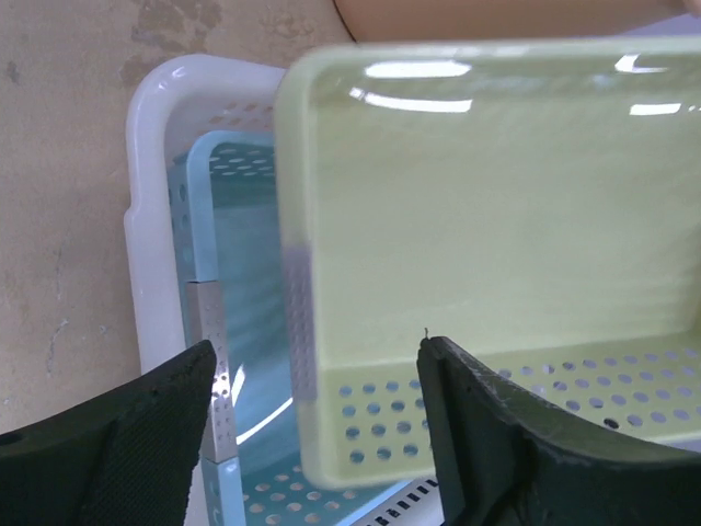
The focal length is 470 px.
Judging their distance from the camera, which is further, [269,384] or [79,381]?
[269,384]

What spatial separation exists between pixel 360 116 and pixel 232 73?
0.058 metres

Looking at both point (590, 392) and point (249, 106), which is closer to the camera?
point (249, 106)

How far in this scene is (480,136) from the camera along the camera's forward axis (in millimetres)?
228

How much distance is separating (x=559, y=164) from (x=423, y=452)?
16.1 cm

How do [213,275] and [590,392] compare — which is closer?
[213,275]

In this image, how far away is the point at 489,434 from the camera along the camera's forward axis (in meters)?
0.092

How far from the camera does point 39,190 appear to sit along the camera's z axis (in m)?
0.236

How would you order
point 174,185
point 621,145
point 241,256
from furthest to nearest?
1. point 241,256
2. point 621,145
3. point 174,185

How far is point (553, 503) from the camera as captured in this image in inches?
2.55

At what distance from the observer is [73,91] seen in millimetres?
249

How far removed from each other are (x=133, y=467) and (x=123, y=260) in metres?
0.199

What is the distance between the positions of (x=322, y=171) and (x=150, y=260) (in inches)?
3.45

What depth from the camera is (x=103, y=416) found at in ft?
0.276

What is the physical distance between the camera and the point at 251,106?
8.31 inches

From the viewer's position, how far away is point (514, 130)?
229 millimetres

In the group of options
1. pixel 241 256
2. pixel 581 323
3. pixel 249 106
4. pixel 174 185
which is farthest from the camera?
pixel 241 256

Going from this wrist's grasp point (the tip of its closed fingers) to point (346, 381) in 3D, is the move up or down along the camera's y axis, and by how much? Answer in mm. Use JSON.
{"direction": "down", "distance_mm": 40}

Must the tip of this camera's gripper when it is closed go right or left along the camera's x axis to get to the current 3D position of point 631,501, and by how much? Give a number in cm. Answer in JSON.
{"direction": "right", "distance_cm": 3.8}

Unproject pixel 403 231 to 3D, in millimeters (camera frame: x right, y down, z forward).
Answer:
(27, -16, 244)

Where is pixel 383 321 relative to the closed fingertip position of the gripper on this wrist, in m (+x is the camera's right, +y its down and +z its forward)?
(0.027, 0.006, 0.116)

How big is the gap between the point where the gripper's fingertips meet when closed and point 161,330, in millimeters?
74

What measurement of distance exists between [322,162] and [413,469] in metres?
0.152

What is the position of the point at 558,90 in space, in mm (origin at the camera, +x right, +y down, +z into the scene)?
(98, -81, 221)

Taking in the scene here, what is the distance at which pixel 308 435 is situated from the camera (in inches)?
8.45

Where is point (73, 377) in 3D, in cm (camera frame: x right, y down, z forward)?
(-14.5, 6.0, 24.5)

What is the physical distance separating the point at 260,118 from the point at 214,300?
3.40 inches
